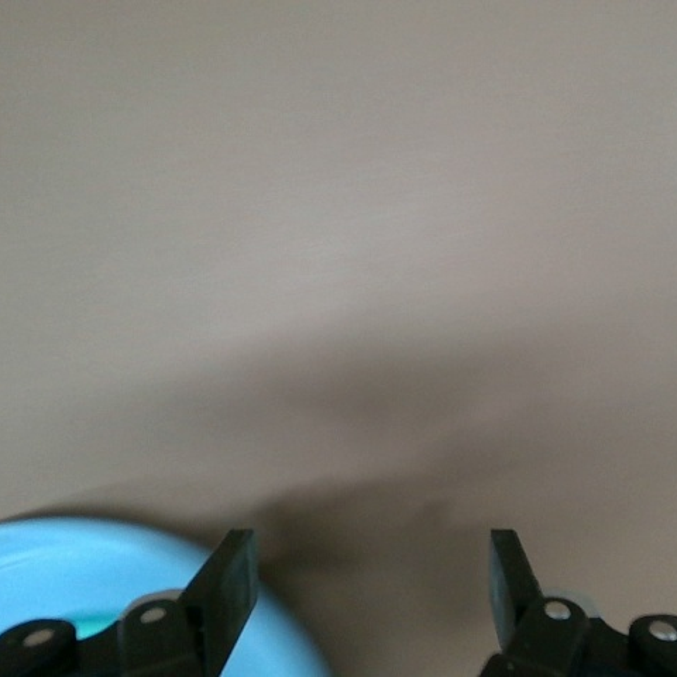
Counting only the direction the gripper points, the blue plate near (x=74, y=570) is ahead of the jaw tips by 1.2 in.
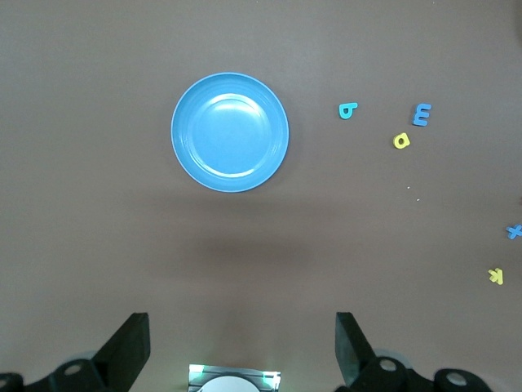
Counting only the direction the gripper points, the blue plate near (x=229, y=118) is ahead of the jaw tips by 15.4 in.
